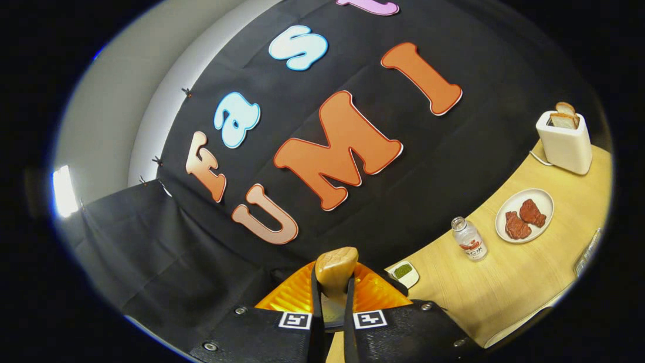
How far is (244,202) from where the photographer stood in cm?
76.8

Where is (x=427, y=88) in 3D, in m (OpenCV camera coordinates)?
(0.339, -0.342, 0.466)

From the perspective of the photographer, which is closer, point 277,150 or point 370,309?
point 370,309

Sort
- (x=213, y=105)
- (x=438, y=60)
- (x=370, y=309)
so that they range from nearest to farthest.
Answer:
(x=370, y=309) < (x=438, y=60) < (x=213, y=105)

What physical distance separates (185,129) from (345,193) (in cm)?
85.4

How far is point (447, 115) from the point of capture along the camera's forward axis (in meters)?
0.48

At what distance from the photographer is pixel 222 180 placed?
0.76m

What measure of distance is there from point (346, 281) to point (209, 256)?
3.209 ft

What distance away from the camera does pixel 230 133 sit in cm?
67.7

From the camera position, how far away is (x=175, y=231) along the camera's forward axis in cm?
74.1

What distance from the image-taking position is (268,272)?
0.92m

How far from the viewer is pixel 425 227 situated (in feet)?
2.02

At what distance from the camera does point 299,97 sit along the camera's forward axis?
1.874ft

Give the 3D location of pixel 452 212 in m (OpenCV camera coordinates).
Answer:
(0.486, 0.137, 0.574)

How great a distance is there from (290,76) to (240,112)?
253 millimetres

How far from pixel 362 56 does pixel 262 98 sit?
1.284 ft

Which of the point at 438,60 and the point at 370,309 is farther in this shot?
the point at 438,60

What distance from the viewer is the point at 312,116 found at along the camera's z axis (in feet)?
1.91

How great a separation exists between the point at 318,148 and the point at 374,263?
58.6 centimetres

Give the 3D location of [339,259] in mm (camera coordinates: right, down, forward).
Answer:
(10, 57, 112)

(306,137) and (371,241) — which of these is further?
(371,241)

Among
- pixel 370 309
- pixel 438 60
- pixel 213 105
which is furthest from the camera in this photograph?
pixel 213 105

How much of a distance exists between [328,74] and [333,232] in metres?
0.65
